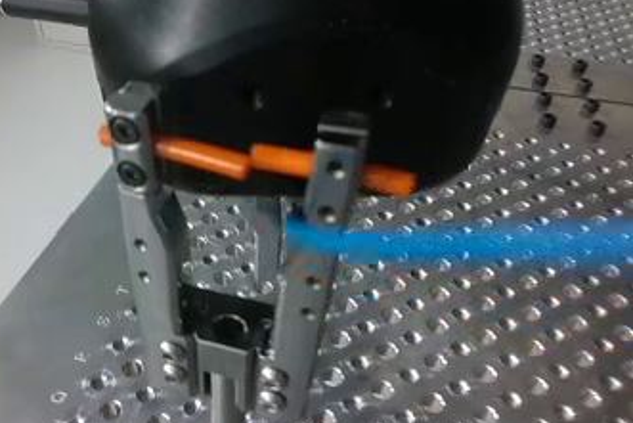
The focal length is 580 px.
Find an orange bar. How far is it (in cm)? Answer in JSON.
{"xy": [222, 161], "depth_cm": 7.5}
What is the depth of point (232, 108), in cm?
8.0
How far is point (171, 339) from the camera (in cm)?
10.3
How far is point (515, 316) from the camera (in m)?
0.27
